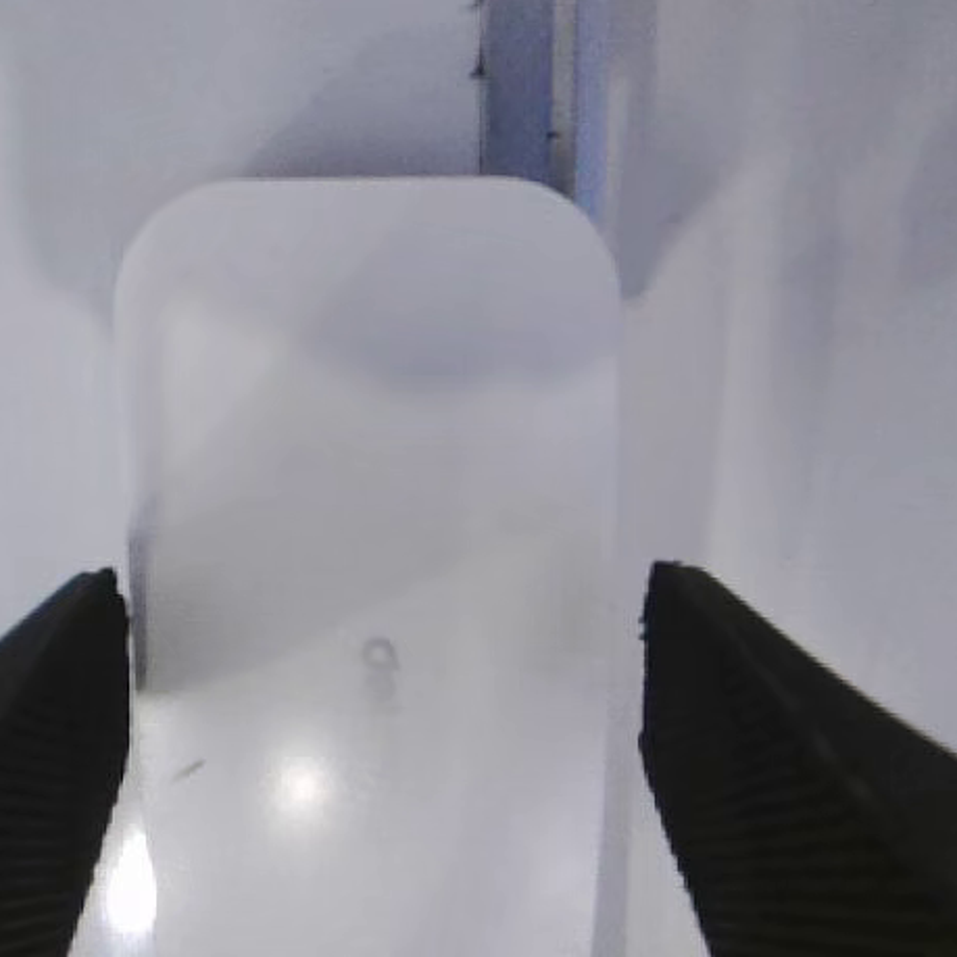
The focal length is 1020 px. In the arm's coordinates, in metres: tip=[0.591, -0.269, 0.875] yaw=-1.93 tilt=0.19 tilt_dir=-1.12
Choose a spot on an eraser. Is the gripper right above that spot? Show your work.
Eraser: at (370, 438)
Spot straight below the gripper: (370, 586)
Gap right in the image ≈ 0.000 m
Gap up in the image ≈ 0.019 m
Image right, in the arm's axes = (cos(yaw), sin(yaw)) = (cos(-1.93), sin(-1.93)) = (-0.352, -0.936)
Image up, in the arm's axes = (-sin(yaw), cos(yaw)) = (0.936, -0.352)
Move = gap right * image right + gap up * image up = 0.000 * (-0.352, -0.936) + 0.019 * (0.936, -0.352) = (0.018, -0.007) m
Goal = tip + move = (0.591, -0.269) + (0.018, -0.007) = (0.609, -0.276) m
Length of the move = sqrt(0.018^2 + (-0.007)^2) = 0.019 m
Lined up (within 0.02 m)? 0.019 < 0.02, so yes
